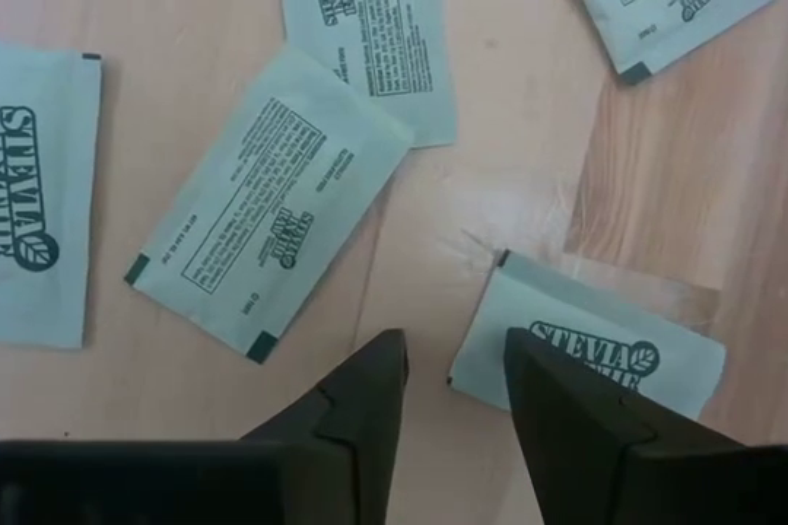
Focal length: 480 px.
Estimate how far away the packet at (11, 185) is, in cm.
10.2
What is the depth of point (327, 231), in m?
0.11
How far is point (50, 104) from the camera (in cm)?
9.9
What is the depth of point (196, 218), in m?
0.10
